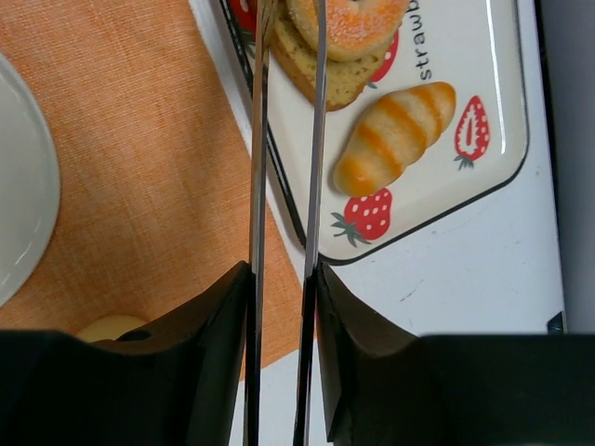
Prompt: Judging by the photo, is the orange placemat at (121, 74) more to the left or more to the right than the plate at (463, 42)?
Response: left

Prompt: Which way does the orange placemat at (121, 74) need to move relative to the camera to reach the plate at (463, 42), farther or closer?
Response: farther

